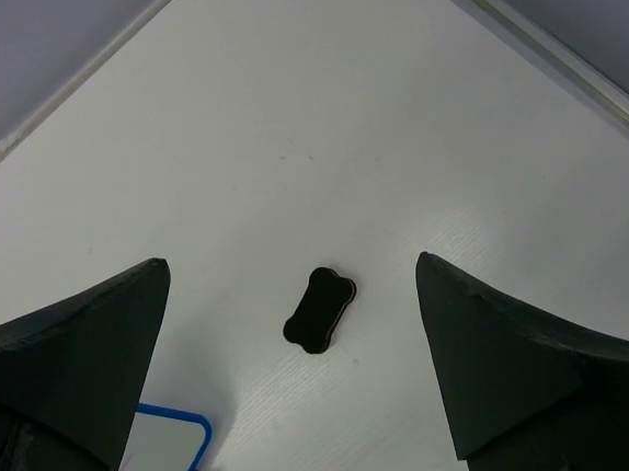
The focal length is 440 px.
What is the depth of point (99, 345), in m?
0.103
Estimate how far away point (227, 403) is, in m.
0.383
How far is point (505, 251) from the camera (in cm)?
35.0
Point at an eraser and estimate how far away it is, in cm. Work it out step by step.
Position in the image: (319, 309)
Edge pixels: (300, 346), (338, 275)
Size in pixels = √((338 − 300)² + (346 − 275)²) = 81 px
Physical size ≈ 6.8 cm
Distance from the camera = focal length × physical size / size in pixels = 440 × 6.8 / 81 = 36.9 cm
